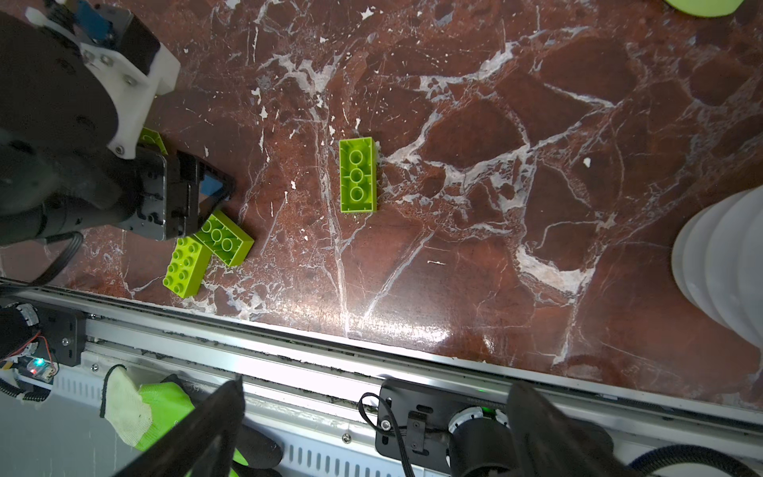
### Let me know whether the green lego at <356, 150> exceeds 2 in in width. True or false?
False.

### So how far away from us is the green lego at <356, 150> in this picture? Roughly is fine.
10 in.

### Compute the depth of the small green brick at <192, 255> in camera coordinates. Roughly is fine.
12 in.

